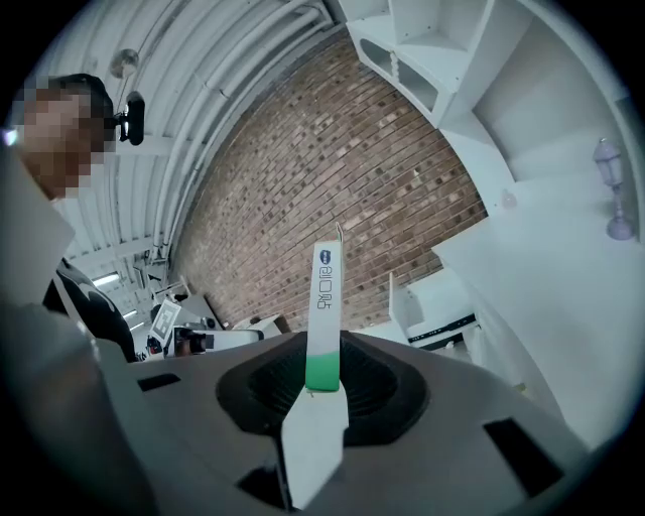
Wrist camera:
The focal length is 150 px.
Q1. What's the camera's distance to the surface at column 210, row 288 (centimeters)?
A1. 192.6 cm

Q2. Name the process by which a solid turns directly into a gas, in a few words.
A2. Sublimation

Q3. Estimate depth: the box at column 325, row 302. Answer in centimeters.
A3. 10.8 cm

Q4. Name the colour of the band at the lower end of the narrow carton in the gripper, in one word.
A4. Green

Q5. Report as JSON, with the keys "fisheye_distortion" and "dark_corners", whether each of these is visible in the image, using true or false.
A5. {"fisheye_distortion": true, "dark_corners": true}

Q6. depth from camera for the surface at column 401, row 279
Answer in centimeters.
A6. 91.4 cm

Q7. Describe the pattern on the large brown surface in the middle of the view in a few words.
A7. Rows of rectangular bricks

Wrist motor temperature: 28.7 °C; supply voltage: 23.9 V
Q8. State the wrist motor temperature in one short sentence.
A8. The wrist motor temperature is 28.7 °C.

